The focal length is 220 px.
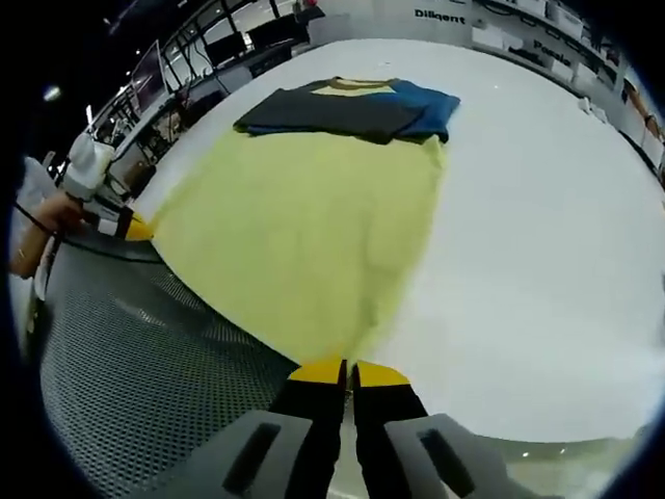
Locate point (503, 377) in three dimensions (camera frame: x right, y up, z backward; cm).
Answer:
(10.7, -7.9, -10.2)

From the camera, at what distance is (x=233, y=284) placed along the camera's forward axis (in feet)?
0.565

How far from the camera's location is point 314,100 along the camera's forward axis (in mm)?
287

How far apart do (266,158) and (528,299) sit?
0.305m

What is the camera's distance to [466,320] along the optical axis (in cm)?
12.6

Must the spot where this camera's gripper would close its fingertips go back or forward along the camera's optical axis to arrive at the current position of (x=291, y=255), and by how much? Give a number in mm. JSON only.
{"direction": "forward", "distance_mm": 44}

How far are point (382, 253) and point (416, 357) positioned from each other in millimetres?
76

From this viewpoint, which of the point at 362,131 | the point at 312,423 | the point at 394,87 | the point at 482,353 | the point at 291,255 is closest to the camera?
the point at 312,423

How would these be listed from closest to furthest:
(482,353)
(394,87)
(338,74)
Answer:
(482,353), (394,87), (338,74)

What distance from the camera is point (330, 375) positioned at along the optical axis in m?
0.089

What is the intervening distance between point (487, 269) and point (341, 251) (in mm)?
112

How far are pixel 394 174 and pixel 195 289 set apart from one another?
0.221 meters

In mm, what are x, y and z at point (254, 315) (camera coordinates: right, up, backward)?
(-70, -43, -156)

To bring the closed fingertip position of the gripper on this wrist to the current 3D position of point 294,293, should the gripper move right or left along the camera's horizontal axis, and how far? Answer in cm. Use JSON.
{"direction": "left", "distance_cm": 4.7}

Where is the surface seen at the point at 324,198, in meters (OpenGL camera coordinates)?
(-0.017, 0.055, -0.190)

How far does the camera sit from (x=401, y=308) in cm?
13.9

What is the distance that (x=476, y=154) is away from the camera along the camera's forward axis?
0.186m

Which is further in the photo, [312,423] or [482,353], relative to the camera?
[482,353]

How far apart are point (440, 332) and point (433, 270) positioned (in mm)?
43

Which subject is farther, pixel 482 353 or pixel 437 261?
pixel 437 261

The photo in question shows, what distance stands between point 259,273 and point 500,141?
30.7 centimetres

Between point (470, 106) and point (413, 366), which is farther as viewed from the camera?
point (470, 106)

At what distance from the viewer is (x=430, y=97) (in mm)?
243

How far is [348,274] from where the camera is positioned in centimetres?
15.5

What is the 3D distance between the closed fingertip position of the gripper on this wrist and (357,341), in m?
0.008

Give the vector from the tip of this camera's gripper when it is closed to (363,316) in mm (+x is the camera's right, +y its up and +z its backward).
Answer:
(1, 18, -13)

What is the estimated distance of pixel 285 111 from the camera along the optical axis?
0.284m
